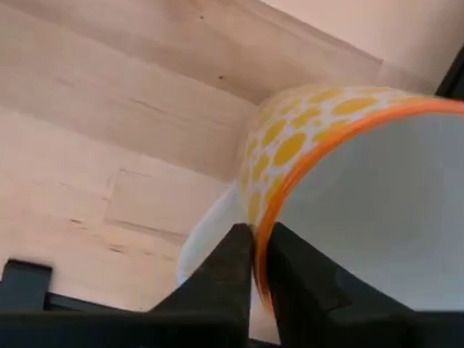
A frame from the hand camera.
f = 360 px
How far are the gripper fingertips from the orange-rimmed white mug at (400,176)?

Approximately 63 millimetres.

